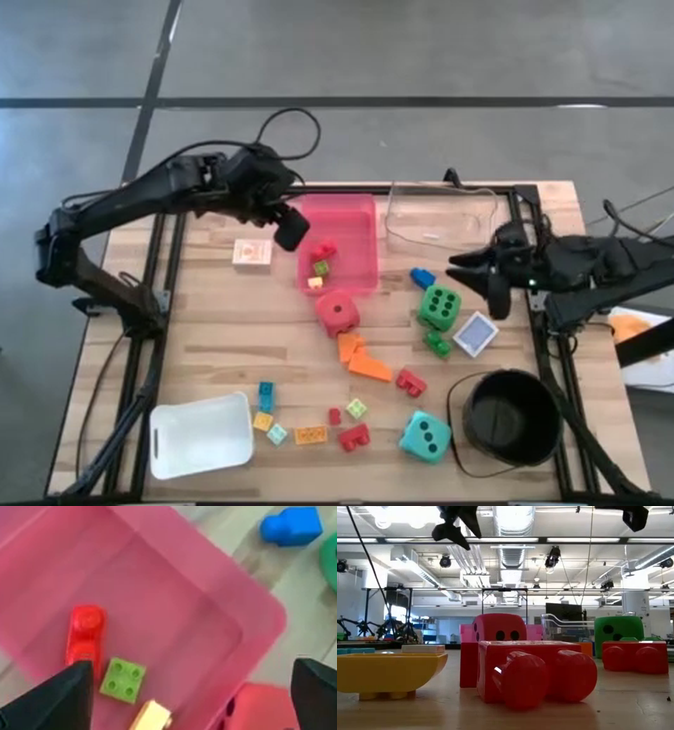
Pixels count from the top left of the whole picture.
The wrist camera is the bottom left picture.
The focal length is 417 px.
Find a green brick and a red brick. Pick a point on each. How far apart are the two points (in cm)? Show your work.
Green brick: at (123, 678), depth ≈ 36.0 cm
Red brick: at (86, 630), depth ≈ 34.9 cm
Difference in the image plane ≈ 5.2 cm
Depth difference = 36.0 - 34.9 = 1.1 cm
Straight-line distance = √(difference in the image plane² + depth difference²) = √(5.2² + 1.1²) = 5.3 cm
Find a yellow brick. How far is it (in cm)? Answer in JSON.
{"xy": [151, 721], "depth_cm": 34.4}
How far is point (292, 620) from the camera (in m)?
0.436
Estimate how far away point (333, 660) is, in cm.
43.3
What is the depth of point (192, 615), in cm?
41.3
